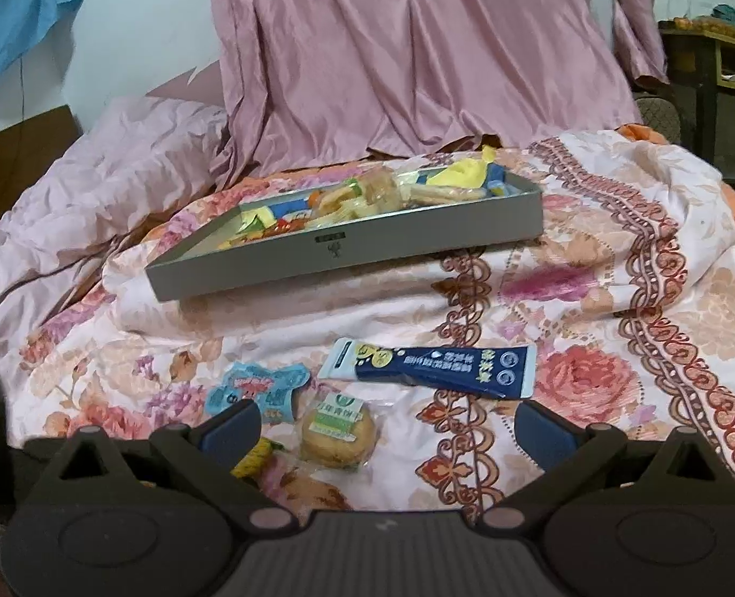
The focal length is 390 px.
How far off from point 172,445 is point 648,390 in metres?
0.28

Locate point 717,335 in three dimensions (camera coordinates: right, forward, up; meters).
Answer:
(0.284, 0.228, -0.029)

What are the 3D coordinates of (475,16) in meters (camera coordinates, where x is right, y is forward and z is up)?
(0.254, 0.773, 0.700)

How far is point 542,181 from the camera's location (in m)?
0.46

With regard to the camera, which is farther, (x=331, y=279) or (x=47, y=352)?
(x=47, y=352)

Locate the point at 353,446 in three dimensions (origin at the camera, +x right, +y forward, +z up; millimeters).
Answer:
(-10, 242, -95)

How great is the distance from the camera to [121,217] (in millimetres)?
718

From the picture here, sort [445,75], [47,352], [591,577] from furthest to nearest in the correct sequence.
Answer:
[445,75], [47,352], [591,577]

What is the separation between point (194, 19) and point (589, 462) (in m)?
1.66

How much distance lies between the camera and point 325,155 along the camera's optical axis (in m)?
0.95

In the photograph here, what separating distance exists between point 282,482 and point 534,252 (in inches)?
10.06

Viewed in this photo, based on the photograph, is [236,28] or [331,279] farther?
[236,28]

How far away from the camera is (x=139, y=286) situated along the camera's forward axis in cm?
40.6

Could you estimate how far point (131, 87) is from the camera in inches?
50.24

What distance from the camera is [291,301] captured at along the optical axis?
0.35 meters

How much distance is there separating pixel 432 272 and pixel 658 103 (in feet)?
3.05

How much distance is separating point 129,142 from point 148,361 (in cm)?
101.2

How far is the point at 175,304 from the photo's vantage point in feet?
1.24

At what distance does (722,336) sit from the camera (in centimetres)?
22.4

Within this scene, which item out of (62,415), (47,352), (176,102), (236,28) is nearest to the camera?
(62,415)

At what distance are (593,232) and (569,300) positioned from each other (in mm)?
67

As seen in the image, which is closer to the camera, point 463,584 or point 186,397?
point 463,584

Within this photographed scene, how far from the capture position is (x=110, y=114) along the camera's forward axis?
3.515ft
